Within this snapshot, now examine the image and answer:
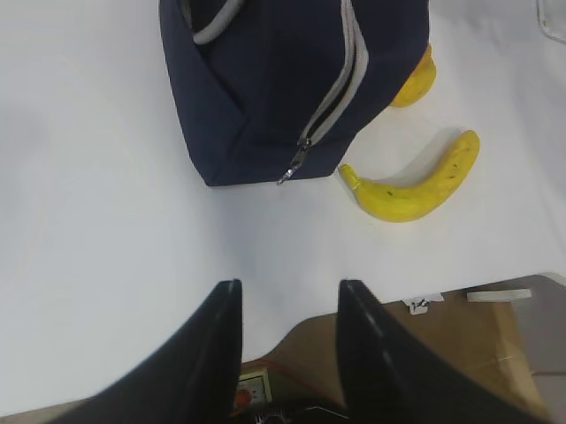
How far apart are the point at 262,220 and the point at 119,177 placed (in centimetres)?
13.8

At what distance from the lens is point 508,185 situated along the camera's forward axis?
1.784ft

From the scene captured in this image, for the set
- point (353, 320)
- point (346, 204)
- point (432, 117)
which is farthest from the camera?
point (432, 117)

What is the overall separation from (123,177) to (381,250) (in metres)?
0.266

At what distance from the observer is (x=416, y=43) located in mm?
298

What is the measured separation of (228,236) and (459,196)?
0.921 ft

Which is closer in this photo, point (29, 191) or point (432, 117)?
point (29, 191)

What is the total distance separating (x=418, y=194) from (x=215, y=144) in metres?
0.219

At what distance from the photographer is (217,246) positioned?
404 mm

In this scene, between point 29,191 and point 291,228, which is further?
point 291,228

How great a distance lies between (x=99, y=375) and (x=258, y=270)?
0.154m

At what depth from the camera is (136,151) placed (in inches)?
16.21

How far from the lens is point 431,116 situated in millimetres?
545

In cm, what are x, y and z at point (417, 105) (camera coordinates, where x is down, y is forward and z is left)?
(-11.5, 54.4, -16.8)

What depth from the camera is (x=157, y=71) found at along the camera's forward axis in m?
0.450

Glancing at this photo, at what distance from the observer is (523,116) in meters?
0.597

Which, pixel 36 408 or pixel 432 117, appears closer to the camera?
pixel 36 408

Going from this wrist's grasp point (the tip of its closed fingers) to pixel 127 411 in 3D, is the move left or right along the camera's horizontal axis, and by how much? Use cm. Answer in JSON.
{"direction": "left", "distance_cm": 2.5}

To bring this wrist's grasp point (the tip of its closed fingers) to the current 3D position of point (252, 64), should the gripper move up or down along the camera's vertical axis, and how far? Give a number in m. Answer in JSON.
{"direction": "up", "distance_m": 0.125}

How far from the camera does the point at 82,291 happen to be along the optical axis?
0.355m

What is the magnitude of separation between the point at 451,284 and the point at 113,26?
44.7 centimetres

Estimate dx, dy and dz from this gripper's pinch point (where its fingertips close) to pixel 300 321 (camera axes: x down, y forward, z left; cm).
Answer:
(8.0, 28.6, -1.4)

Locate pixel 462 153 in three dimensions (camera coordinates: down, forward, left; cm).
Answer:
(-5.0, 49.2, -20.1)

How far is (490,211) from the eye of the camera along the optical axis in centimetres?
52.0

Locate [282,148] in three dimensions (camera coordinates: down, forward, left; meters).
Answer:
(-0.040, 0.359, 0.000)

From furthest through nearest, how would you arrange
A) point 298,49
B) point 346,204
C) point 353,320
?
point 346,204, point 298,49, point 353,320

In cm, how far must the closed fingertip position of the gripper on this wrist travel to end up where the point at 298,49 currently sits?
19.9
